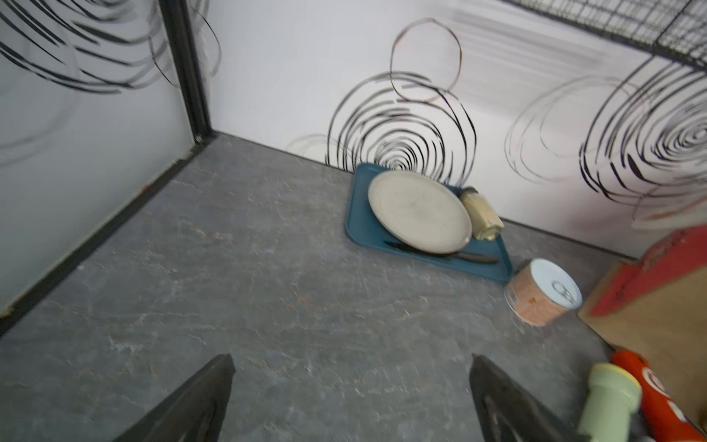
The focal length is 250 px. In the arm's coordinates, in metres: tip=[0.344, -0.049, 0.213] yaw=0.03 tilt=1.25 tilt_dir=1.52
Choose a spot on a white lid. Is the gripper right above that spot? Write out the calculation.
White lid: pixel (556, 283)
Going straight down, the gripper lands at: (300, 434)
Gap right in the picture ≈ 0.350 m
Gap up in the picture ≈ 0.168 m
Picture right, in the arm's axes = (cos(yaw), sin(yaw)) = (cos(0.03), sin(0.03)) = (1.000, 0.030)
Picture up, in the arm's axes = (-sin(yaw), cos(yaw)) = (-0.030, 1.000)
Move = gap right * picture right + gap up * picture up = 0.350 * (1.000, 0.030) + 0.168 * (-0.030, 1.000) = (0.345, 0.179) m
Goal = tip + move = (0.344, -0.049) + (0.345, 0.179) = (0.689, 0.130) m
Length of the move = sqrt(0.345^2 + 0.179^2) = 0.389 m
Lined up (within 0.02 m)? 0.389 >= 0.02, so no
